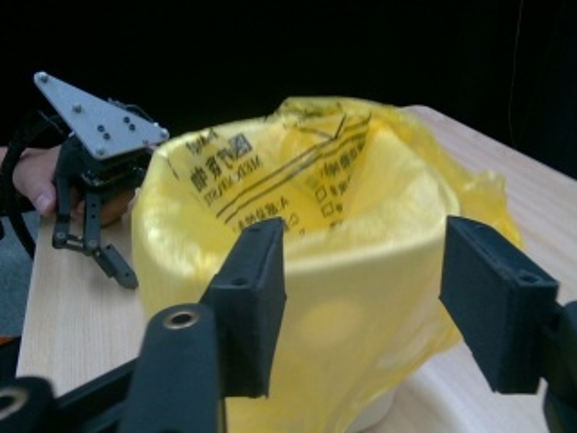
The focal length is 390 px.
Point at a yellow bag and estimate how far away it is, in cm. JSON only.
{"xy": [336, 165], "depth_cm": 21.9}
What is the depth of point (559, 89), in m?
1.367
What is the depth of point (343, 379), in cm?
16.4
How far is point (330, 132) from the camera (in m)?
0.213
